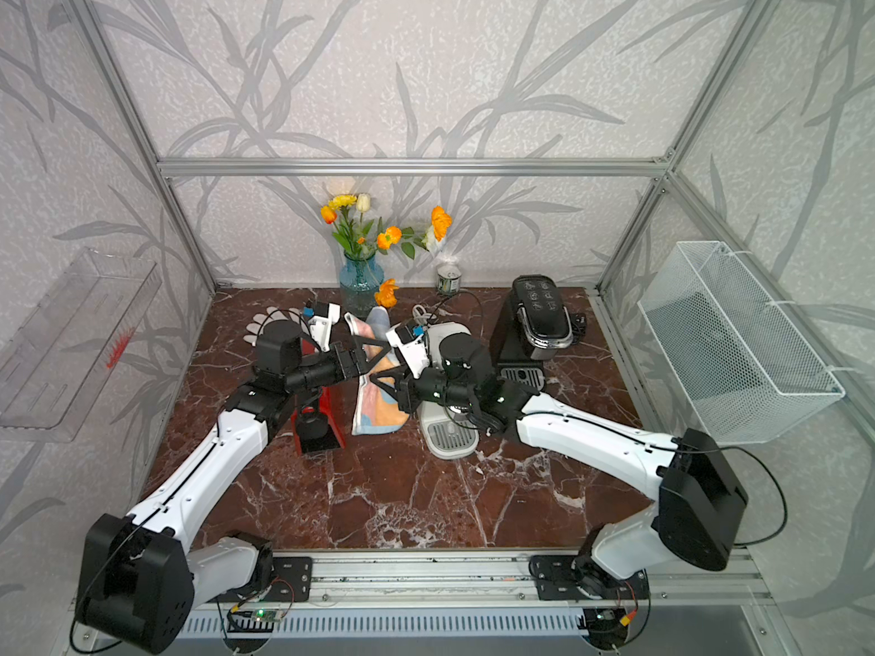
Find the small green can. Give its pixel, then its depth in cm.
(449, 278), 118.0 cm
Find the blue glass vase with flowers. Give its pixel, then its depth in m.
(363, 289), 1.078 m
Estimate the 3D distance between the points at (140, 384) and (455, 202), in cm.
87.9
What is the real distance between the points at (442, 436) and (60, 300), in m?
0.771
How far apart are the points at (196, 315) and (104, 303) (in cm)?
43.1
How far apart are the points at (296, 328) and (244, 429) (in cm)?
16.4
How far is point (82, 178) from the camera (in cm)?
76.2
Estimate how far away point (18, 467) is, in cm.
63.4
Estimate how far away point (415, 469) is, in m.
0.886
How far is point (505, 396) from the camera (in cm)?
60.5
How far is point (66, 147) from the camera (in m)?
0.724
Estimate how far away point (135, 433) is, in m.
0.917
